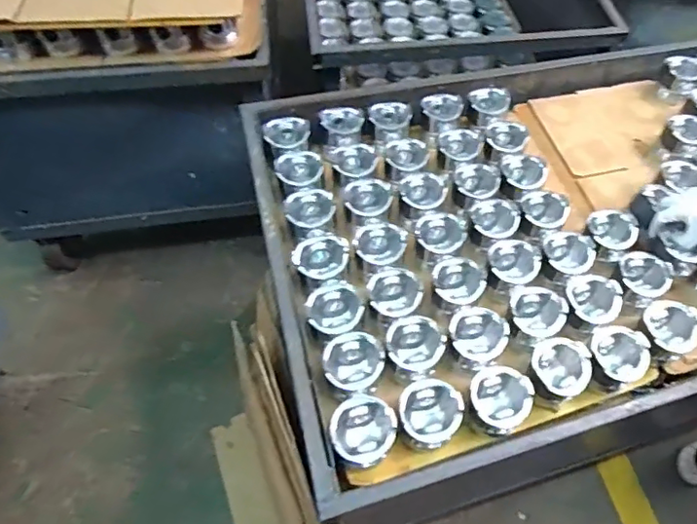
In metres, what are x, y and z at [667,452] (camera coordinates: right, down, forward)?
(0.791, 0.466, 1.304)

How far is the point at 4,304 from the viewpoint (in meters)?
1.595

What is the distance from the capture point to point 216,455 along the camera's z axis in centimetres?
139.9

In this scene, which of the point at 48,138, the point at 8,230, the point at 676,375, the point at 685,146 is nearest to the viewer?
the point at 676,375

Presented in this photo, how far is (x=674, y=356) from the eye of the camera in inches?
32.74

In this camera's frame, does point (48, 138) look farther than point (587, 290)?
Yes

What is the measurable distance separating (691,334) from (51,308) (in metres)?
1.503

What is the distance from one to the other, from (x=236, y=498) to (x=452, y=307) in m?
0.783

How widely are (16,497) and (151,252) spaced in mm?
626

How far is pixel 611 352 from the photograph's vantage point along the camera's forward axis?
0.824m

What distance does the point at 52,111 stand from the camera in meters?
1.274

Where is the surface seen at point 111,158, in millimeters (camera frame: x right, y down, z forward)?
(-540, -253, 1402)

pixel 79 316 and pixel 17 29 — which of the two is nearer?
pixel 17 29

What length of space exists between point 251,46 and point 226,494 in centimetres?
98.7

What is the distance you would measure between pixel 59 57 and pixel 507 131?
881mm

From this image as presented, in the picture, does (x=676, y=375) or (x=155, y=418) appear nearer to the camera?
(x=676, y=375)

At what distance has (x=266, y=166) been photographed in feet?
3.392

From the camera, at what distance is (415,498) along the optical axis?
1280 millimetres

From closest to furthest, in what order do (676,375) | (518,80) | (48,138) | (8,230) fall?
(676,375), (518,80), (48,138), (8,230)

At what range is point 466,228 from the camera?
0.902 meters

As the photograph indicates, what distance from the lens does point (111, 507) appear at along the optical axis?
1383 mm

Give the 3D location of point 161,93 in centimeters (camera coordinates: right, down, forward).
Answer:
(-39.3, -37.4, 126.6)

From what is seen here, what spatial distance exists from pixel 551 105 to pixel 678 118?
26.5 centimetres
